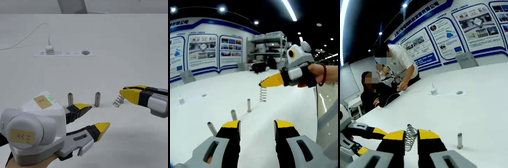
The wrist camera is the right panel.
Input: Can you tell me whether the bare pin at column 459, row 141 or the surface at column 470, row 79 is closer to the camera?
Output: bare pin at column 459, row 141
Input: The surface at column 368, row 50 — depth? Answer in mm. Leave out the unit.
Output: 3606
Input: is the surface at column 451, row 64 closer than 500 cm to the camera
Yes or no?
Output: yes
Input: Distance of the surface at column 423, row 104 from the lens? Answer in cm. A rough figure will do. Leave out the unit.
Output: 51
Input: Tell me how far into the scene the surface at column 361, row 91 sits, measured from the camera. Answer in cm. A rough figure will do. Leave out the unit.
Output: 373
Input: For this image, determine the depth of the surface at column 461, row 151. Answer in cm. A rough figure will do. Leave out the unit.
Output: 17
